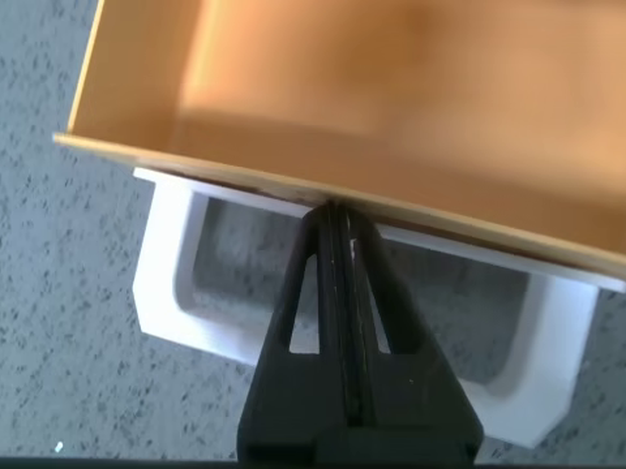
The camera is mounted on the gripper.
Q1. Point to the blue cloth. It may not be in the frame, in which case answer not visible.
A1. not visible

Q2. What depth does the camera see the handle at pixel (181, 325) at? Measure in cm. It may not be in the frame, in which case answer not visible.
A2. 15.1 centimeters

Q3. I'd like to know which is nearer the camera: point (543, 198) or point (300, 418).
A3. point (300, 418)

